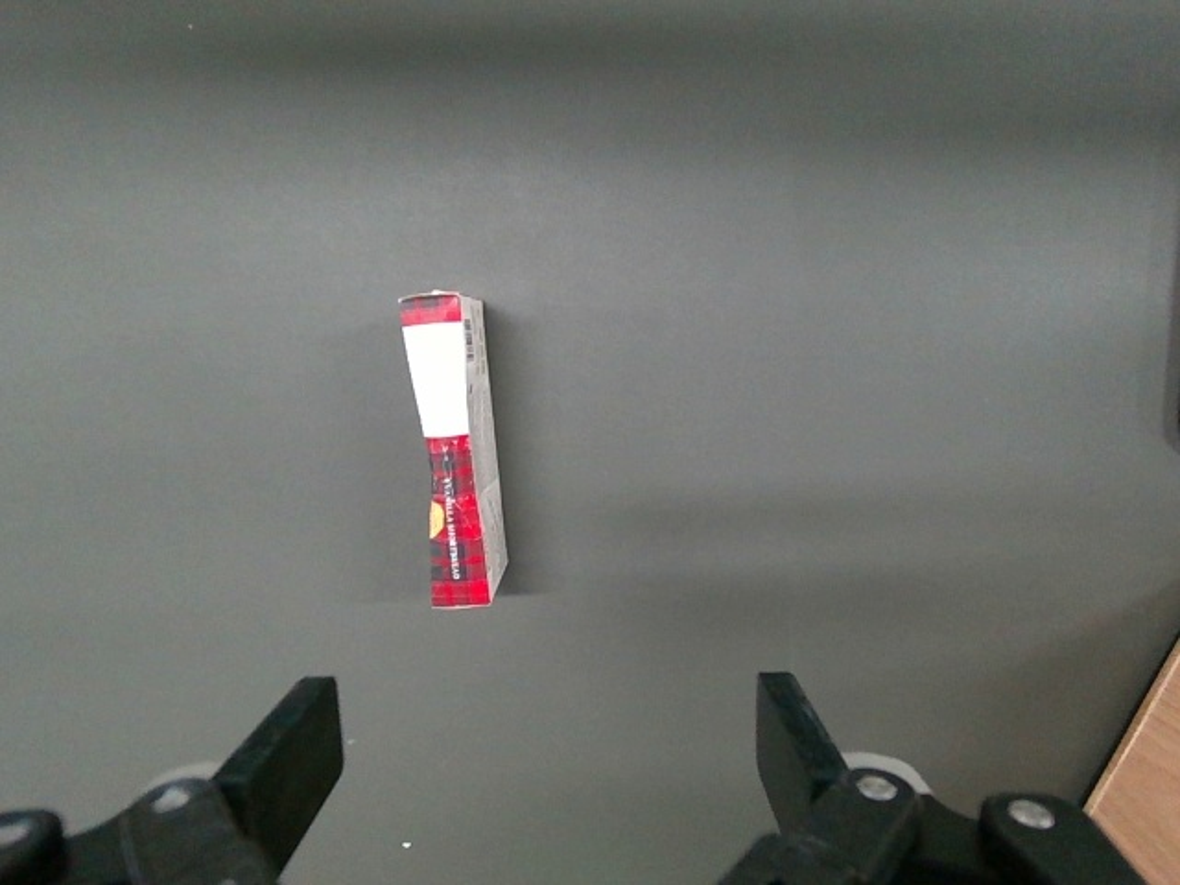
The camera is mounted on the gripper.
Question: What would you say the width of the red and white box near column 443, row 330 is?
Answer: Around 1.8 inches

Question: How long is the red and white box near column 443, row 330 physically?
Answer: Around 8.5 inches

